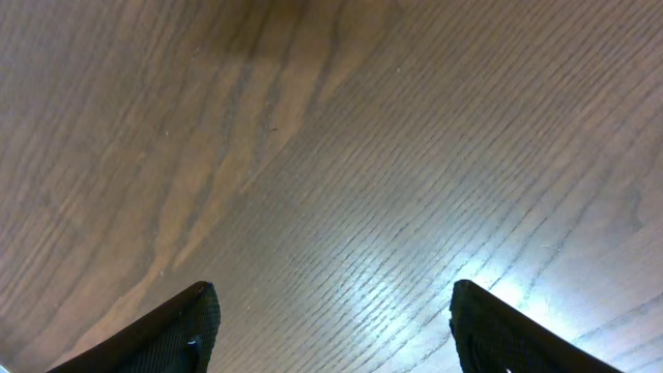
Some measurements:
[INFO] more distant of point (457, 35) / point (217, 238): point (217, 238)
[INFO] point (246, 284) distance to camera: 0.230 metres
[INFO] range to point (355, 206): 0.207 metres
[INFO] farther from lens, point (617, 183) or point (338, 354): point (338, 354)
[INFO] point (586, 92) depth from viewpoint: 0.176 metres
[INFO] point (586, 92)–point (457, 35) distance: 0.075 metres
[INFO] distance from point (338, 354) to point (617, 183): 0.200 metres
